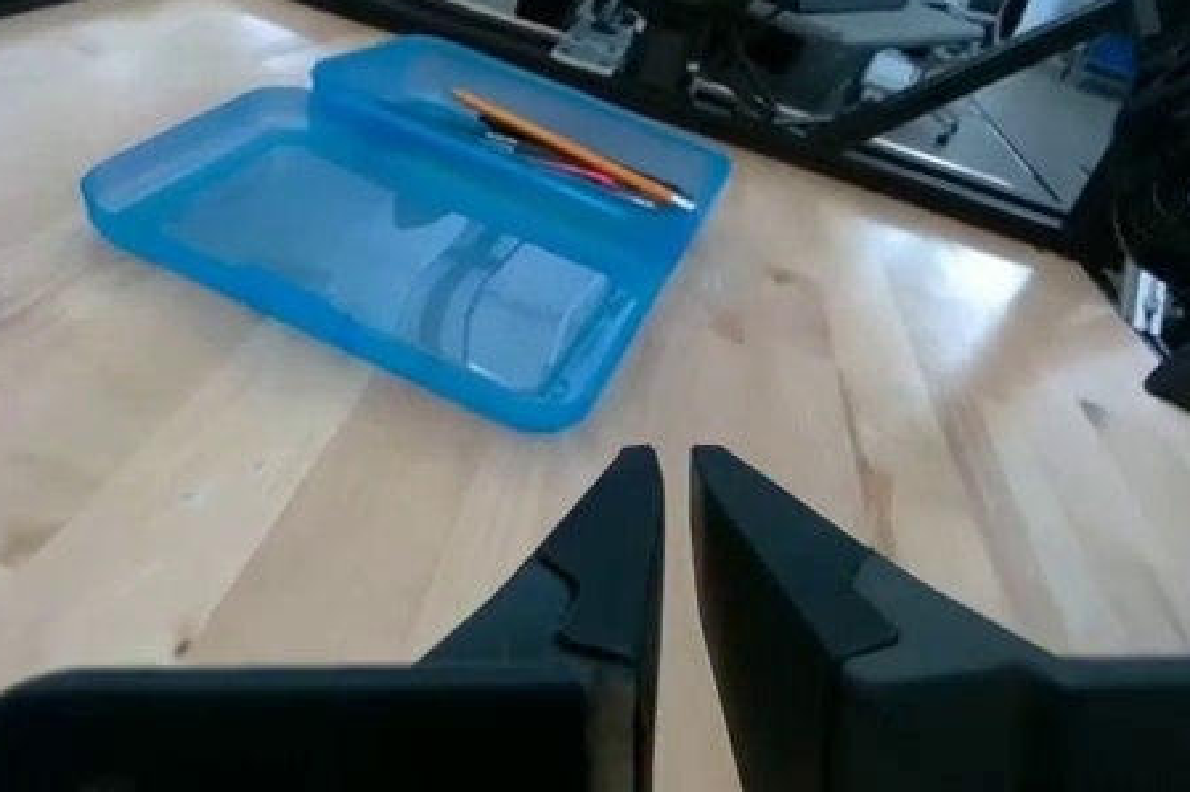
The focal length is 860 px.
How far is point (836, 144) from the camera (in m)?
0.670
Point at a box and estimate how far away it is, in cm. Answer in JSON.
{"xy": [398, 237], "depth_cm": 38.9}
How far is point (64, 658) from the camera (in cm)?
19.4
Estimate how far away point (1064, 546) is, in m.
0.338
